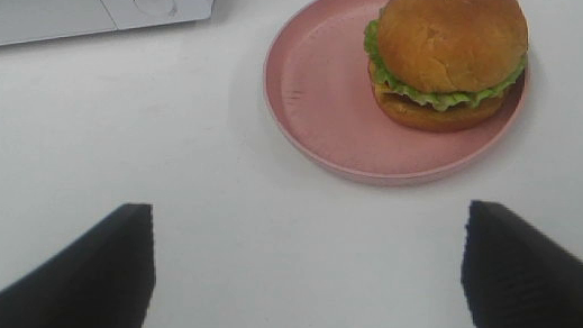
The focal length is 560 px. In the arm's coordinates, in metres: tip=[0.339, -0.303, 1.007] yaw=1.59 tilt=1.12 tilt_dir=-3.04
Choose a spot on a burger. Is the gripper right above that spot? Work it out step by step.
Burger: at (451, 52)
Going straight down, the gripper lands: below the picture
Error right in the picture ≈ 0.073 m
Error up in the picture ≈ 0.206 m
Picture right, in the arm's axes = (cos(yaw), sin(yaw)) = (cos(1.59), sin(1.59)) = (-0.019, 1.000)
Picture up, in the arm's axes = (-sin(yaw), cos(yaw)) = (-1.000, -0.019)
Move = error right × picture right + error up × picture up = 0.073 × (-0.019, 1.000) + 0.206 × (-1.000, -0.019) = (-0.207, 0.069) m
New position = tip + move = (0.339, -0.303) + (-0.207, 0.069) = (0.132, -0.234) m
Distance to move = √((-0.207)² + 0.069²) = 0.218 m
Lined up (within 0.02 m)? 0.218 ≥ 0.02, so no
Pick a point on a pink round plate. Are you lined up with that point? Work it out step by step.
Pink round plate: at (320, 91)
Going straight down, the gripper lands: below the picture
Error right in the picture ≈ -0.020 m
Error up in the picture ≈ 0.261 m
Picture right, in the arm's axes = (cos(yaw), sin(yaw)) = (cos(1.59), sin(1.59)) = (-0.019, 1.000)
Picture up, in the arm's axes = (-sin(yaw), cos(yaw)) = (-1.000, -0.019)
Move = error right × picture right + error up × picture up = -0.020 × (-0.019, 1.000) + 0.261 × (-1.000, -0.019) = (-0.261, -0.025) m
New position = tip + move = (0.339, -0.303) + (-0.261, -0.025) = (0.078, -0.328) m
Distance to move = √((-0.261)² + (-0.025)²) = 0.262 m
Lined up (within 0.02 m)? 0.262 ≥ 0.02, so no
